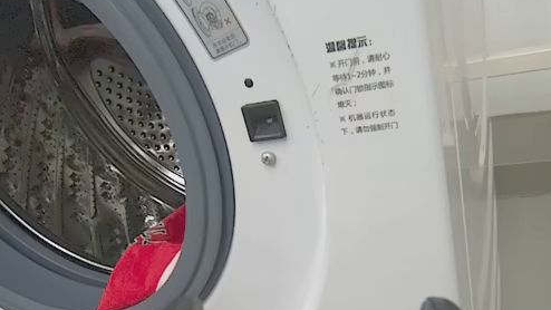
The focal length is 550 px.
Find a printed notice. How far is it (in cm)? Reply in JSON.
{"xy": [361, 65], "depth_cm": 24.2}
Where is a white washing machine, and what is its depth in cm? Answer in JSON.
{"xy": [49, 31], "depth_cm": 65.8}
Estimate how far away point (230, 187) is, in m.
0.324
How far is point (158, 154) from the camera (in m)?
0.709
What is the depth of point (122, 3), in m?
0.276
